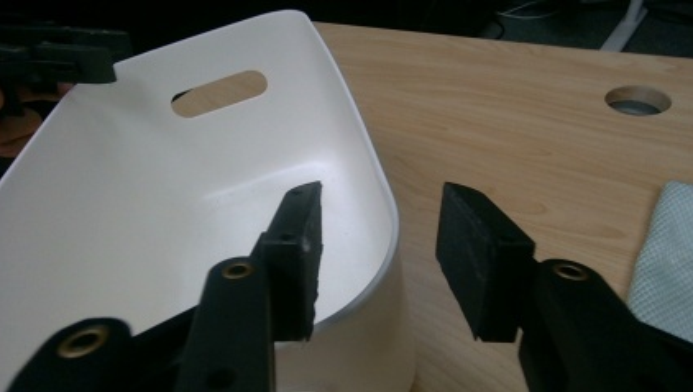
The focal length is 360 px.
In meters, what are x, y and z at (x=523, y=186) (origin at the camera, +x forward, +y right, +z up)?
(0.294, 0.146, 0.008)

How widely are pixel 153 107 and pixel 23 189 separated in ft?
0.360

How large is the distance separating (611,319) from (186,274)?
0.280 meters

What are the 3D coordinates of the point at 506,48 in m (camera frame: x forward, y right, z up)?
(0.447, 0.201, 0.186)

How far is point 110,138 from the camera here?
27.0 cm

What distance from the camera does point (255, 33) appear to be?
0.273m

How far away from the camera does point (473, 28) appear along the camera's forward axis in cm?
168.0

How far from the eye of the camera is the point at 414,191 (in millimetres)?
316

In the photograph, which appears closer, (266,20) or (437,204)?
(266,20)

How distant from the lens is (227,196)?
32.7 cm

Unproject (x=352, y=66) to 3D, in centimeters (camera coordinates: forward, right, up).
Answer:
(50.2, 0.8, 18.3)

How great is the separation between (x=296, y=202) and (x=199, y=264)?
22.5 cm

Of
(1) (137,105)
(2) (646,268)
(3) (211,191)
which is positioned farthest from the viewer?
(3) (211,191)

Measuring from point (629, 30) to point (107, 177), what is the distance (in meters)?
1.855

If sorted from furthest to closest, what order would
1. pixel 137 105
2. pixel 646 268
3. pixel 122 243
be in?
pixel 137 105 → pixel 122 243 → pixel 646 268

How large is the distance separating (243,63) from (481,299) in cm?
27.0

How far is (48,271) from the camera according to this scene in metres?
0.204

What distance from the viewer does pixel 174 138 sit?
30.3 centimetres

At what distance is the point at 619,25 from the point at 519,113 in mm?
1562

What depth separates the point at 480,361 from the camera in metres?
0.212

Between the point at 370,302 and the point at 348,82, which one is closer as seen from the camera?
the point at 370,302

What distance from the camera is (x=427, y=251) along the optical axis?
0.888 feet

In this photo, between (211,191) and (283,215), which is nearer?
(283,215)
